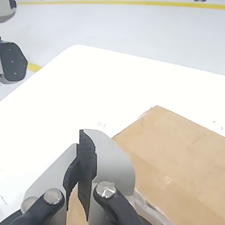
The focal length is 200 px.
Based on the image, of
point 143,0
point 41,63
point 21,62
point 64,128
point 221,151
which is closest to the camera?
point 221,151

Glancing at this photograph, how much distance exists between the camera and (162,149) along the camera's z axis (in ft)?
0.725

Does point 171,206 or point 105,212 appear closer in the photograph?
point 105,212

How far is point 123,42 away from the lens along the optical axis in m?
1.992

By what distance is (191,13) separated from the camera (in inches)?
82.98

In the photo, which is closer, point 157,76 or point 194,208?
point 194,208

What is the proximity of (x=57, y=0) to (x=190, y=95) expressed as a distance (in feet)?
11.605

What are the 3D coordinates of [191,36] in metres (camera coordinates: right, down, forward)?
(0.651, -0.624, 1.833)

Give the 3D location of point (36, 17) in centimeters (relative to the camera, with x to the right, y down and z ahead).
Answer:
(-116.4, -143.5, 304.2)

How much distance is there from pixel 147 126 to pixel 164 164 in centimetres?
5.8

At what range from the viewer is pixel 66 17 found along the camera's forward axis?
274.8cm

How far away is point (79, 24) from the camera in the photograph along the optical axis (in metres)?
2.509

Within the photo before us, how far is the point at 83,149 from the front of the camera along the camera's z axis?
0.114 meters

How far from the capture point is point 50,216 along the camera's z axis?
0.222ft

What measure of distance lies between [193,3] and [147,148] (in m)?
2.437

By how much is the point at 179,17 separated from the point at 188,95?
6.082 feet

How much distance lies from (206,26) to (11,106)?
186.1cm

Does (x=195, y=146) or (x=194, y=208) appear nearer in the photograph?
(x=194, y=208)

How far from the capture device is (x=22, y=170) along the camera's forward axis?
17.41 inches

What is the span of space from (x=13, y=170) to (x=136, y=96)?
1.240ft

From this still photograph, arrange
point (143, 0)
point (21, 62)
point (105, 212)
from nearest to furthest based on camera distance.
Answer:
point (105, 212) < point (21, 62) < point (143, 0)

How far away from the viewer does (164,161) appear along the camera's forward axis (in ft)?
0.687

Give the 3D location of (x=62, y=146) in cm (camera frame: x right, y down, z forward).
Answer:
(-12.9, 8.4, 47.5)
